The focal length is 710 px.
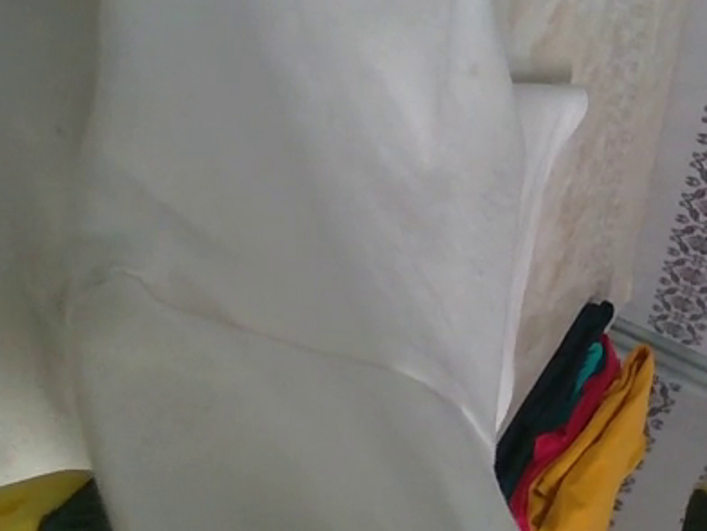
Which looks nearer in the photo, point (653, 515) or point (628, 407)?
point (628, 407)

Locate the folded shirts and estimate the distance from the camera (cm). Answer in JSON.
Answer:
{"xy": [576, 434], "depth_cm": 63.4}

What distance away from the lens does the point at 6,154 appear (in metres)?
0.149

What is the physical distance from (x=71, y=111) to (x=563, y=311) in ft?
1.785

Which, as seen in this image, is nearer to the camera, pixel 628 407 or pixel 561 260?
pixel 561 260

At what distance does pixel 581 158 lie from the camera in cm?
48.8

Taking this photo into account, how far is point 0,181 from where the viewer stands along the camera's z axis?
0.150m

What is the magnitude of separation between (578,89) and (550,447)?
1.160 ft

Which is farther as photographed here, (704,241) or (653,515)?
(653,515)

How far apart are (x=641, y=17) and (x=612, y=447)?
374mm

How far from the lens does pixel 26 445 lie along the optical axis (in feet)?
0.608

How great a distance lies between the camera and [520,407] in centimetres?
64.7

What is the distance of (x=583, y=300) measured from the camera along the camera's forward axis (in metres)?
0.682

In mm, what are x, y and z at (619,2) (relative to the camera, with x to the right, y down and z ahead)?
(163, -161, 421)

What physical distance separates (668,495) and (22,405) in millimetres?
834

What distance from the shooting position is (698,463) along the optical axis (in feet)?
2.782

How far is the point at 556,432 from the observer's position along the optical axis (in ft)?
2.097

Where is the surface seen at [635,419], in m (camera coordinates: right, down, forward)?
(0.274, 0.150, 0.675)
